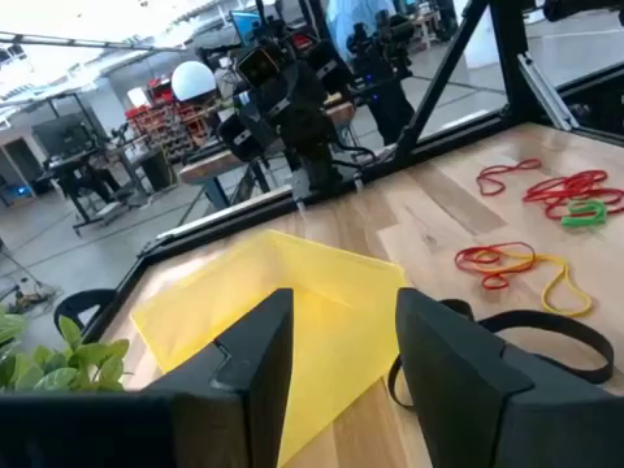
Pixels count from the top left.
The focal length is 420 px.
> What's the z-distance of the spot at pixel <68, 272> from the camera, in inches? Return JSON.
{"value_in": 143.8}
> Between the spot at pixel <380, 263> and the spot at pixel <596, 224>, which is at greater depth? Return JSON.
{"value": "spot at pixel <596, 224>"}
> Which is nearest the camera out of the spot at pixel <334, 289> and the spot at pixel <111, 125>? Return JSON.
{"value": "spot at pixel <334, 289>"}
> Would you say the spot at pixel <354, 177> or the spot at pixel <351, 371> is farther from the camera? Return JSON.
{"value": "spot at pixel <354, 177>"}
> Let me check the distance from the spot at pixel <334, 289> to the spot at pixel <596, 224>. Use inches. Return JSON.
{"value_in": 10.1}
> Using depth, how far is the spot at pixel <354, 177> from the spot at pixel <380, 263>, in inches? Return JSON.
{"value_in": 15.6}
